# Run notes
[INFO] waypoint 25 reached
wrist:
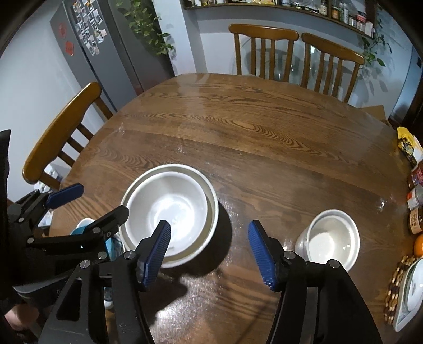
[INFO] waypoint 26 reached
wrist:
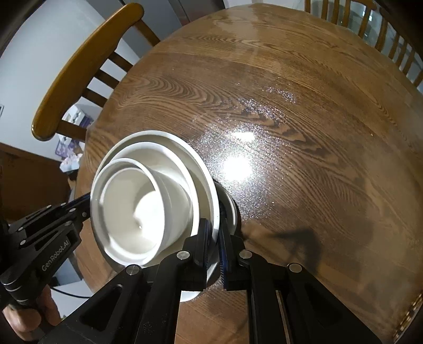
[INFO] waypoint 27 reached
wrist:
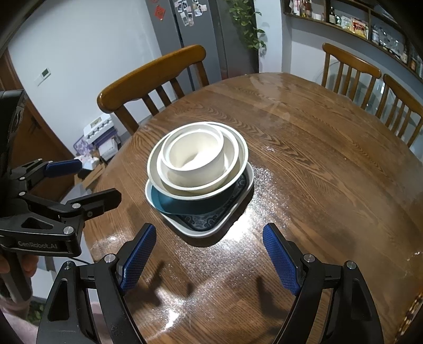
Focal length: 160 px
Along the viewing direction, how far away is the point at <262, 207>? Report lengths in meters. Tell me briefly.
0.232 m.

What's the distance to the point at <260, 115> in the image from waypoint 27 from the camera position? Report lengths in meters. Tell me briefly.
About 0.351 m from the camera.

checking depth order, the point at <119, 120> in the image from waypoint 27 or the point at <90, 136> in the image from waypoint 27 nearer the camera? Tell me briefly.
Closer: the point at <90, 136> in the image from waypoint 27

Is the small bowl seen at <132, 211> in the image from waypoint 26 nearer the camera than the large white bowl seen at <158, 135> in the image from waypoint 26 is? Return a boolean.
False

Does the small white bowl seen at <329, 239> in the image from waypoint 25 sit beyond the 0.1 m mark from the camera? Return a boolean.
True

